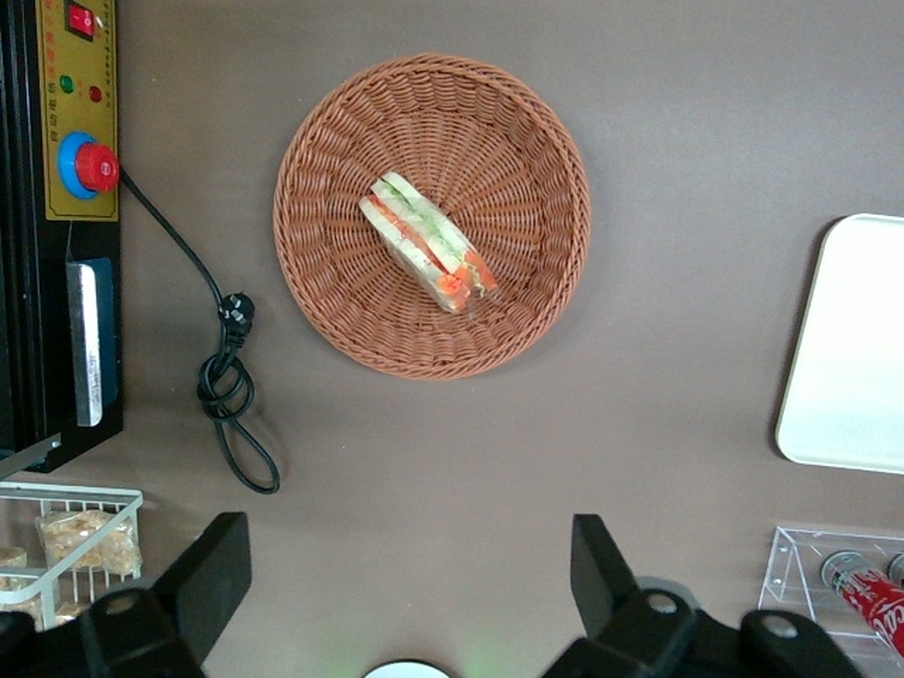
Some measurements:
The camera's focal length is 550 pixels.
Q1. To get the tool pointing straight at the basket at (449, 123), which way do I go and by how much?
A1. right: 1 centimeter and up: 20 centimeters

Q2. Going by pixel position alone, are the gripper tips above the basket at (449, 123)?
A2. no

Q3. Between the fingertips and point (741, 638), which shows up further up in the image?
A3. the fingertips

